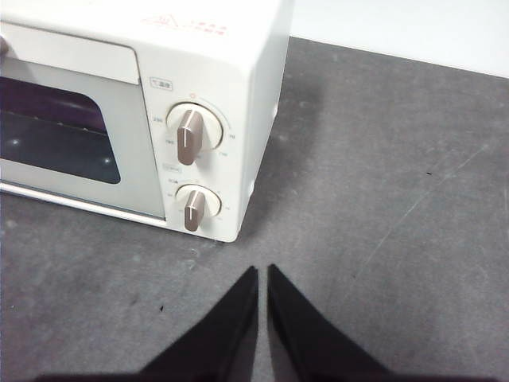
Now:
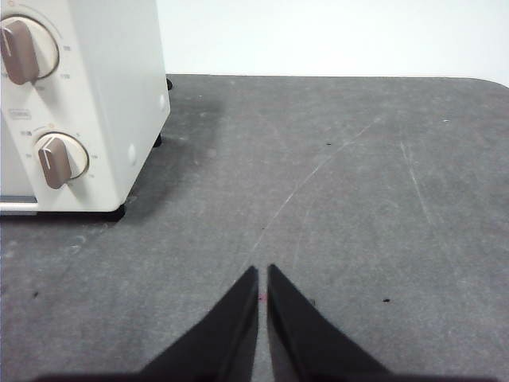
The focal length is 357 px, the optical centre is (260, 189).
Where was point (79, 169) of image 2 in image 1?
[211, 213]
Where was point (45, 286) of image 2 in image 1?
[168, 301]
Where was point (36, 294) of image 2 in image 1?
[161, 308]
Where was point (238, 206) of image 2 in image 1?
[333, 242]
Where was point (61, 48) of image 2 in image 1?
[226, 134]
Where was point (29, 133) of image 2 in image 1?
[176, 181]
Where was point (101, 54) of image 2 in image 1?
[254, 125]
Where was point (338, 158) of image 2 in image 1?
[436, 197]
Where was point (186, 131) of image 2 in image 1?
[285, 127]
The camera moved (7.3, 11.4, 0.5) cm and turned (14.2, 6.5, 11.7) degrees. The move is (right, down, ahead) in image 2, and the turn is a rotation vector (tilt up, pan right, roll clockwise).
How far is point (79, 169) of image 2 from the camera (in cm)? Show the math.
In image 1: (211, 213)
Lens distortion: small
Without the rotation = (211, 213) rotated by (-14.2, -6.5, -11.7) degrees = (181, 321)
Disparity in y = 321 - 169 = 152 px
Pixels from centre = 321 - 189 = 132 px
Depth = (focal length × move down - pixels from centre × move ahead) / disparity = (357 × 11.4 - 132 × 0.5) / 152 = (4069.8 - 66) / 152 = 4003.8 / 152 = 26.3 cm
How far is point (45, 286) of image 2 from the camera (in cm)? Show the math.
In image 1: (168, 301)
Lens distortion: small
Without the rotation = (168, 301) rotated by (-14.2, -6.5, -11.7) degrees = (147, 440)
Disparity in y = 440 - 286 = 154 px
Pixels from centre = 440 - 189 = 251 px
Depth = (focal length × move down - pixels from centre × move ahead) / disparity = (357 × 11.4 - 251 × 0.5) / 154 = (4069.8 - 125.5) / 154 = 3944.3 / 154 = 25.6 cm
